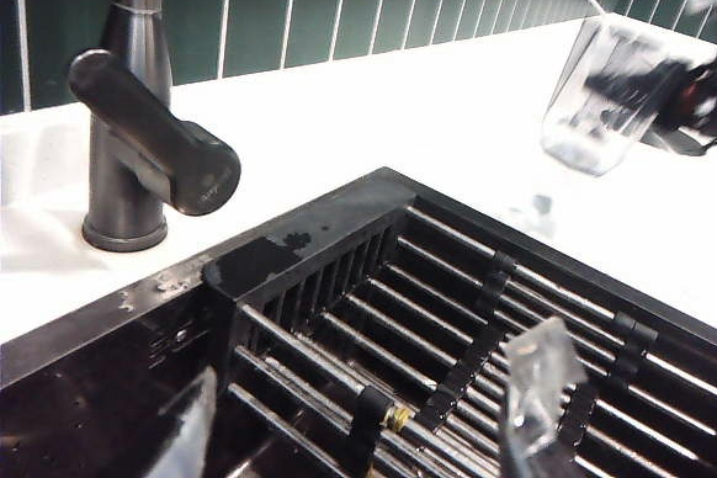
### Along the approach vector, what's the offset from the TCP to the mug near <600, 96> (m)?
0.315 m

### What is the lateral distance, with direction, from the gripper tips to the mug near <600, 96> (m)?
right 0.145 m

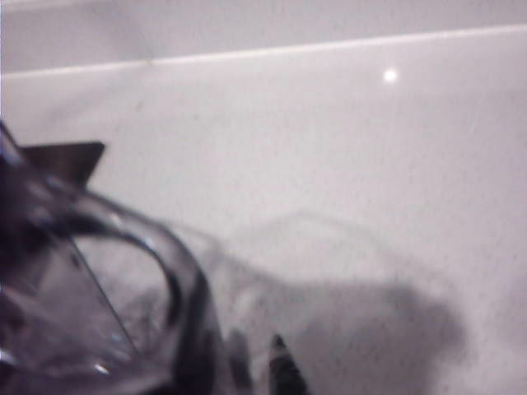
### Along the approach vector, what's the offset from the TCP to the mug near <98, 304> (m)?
0.046 m

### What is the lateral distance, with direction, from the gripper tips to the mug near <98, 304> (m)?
left 0.062 m

